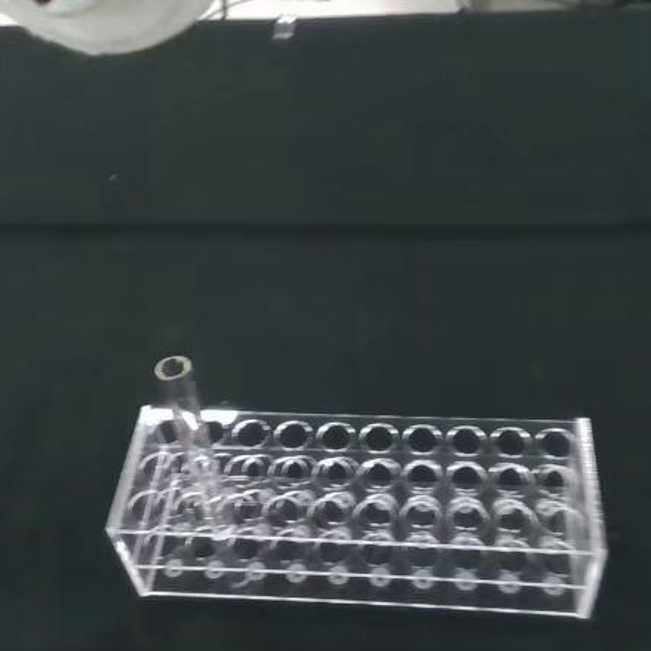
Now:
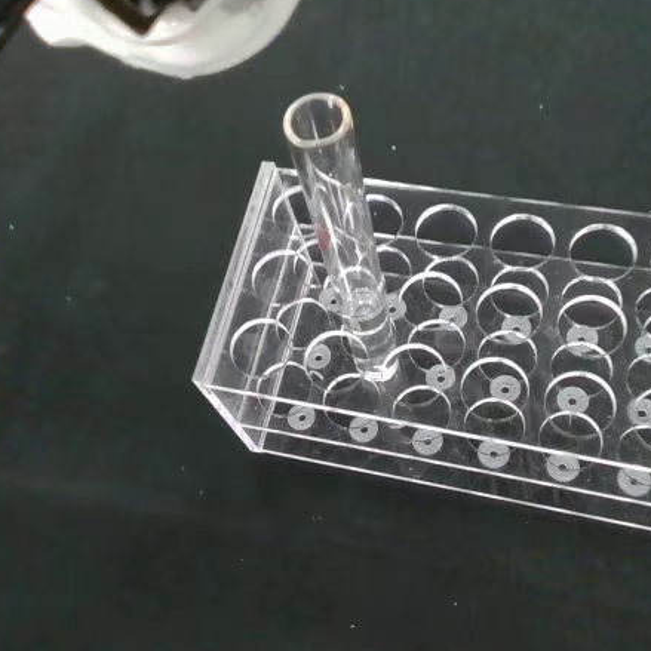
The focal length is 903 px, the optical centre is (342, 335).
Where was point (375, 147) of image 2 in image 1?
[212, 402]
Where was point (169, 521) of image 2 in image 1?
[85, 645]
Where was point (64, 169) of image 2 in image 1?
[3, 434]
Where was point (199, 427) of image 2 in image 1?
[103, 584]
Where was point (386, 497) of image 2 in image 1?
[228, 609]
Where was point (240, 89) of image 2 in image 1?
[123, 375]
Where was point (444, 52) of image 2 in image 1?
[252, 344]
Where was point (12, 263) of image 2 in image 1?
out of view
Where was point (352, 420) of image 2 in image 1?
[204, 565]
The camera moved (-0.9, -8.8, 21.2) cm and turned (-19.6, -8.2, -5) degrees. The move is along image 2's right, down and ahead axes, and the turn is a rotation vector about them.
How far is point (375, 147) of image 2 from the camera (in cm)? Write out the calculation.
Same point in image 1: (212, 402)
Lens distortion: small
Corrected for the turn = (212, 402) rotated by (19.6, 8.2, 5) degrees = (349, 81)
Disparity in y = 81 - 147 = -66 px
Pixels from centre = 81 - 335 = -254 px
Depth = (focal length * move down - pixels from centre * move ahead) / disparity = (903 * (-8.8) - (-254) * 21.2) / (-66) = (-7946.4 - (-5384.8)) / (-66) = -2561.6 / (-66) = 38.8 cm
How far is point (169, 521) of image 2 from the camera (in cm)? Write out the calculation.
Same point in image 1: (85, 645)
Lens distortion: small
Corrected for the turn = (85, 645) rotated by (19.6, 8.2, 5) degrees = (219, 304)
Disparity in y = 304 - 521 = -217 px
Pixels from centre = 304 - 335 = -31 px
Depth = (focal length * move down - pixels from centre * move ahead) / disparity = (903 * (-8.8) - (-31) * 21.2) / (-217) = (-7946.4 - (-657.2)) / (-217) = -7289.2 / (-217) = 33.6 cm
